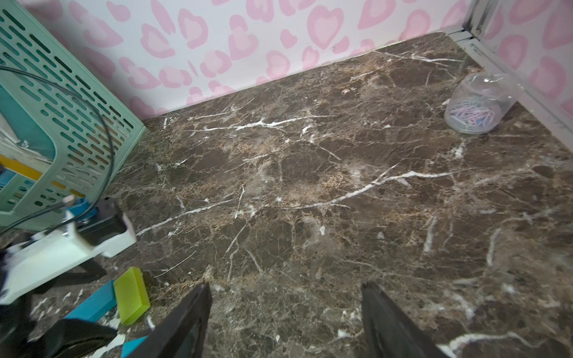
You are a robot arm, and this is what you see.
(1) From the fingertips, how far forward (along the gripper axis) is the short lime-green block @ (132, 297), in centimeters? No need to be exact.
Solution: 10 cm.
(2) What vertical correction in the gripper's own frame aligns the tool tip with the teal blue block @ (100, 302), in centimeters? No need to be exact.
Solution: 17 cm down.
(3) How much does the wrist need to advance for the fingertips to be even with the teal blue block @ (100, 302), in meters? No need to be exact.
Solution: 0.11 m.
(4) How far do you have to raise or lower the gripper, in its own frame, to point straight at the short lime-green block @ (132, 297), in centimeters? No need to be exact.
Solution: 16 cm down.
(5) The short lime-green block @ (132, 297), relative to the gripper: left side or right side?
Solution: Left.
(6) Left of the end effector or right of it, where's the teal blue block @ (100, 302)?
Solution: Left.
